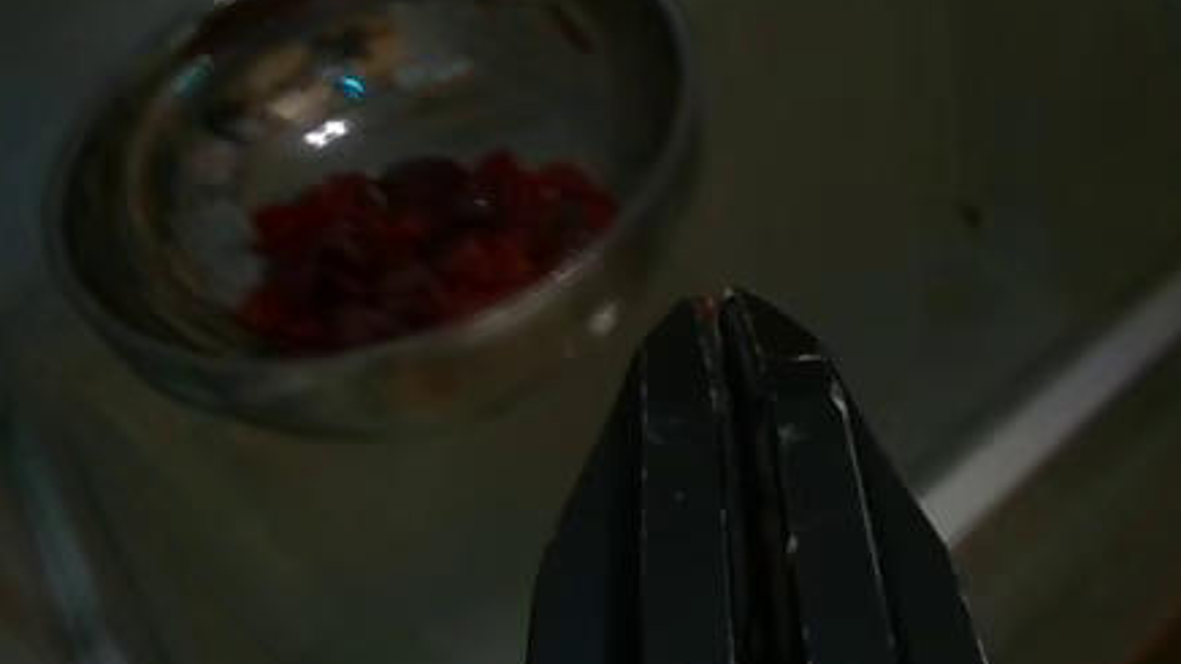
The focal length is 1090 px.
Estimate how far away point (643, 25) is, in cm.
30.3
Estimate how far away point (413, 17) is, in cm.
33.4
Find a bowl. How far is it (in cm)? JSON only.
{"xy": [464, 39], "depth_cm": 33.4}
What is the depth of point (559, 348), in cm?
25.9
